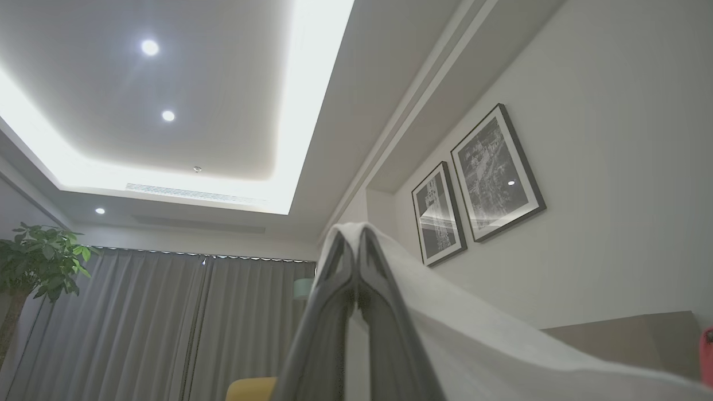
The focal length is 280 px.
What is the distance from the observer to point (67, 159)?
8.351 feet

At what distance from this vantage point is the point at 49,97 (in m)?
1.994

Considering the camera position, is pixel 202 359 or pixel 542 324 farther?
pixel 202 359

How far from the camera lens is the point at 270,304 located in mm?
3523

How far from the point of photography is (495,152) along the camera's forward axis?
1.442 meters

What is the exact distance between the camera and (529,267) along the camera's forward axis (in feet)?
3.918

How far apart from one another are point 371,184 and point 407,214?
0.413 m

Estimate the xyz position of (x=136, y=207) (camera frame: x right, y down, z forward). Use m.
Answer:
(-2.430, 0.081, 3.013)

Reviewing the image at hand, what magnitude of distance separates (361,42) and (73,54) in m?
1.871

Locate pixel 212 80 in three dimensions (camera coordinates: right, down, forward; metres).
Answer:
(-1.005, -0.839, 1.963)

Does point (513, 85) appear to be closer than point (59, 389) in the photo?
Yes

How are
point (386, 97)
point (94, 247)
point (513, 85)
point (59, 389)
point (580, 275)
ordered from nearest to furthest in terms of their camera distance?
point (580, 275) < point (513, 85) < point (386, 97) < point (59, 389) < point (94, 247)

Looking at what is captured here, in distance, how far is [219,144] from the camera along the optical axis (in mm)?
2525

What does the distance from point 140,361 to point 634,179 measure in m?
4.103

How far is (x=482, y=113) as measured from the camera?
1.608 m

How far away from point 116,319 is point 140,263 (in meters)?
0.650

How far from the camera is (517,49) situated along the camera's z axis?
1401mm
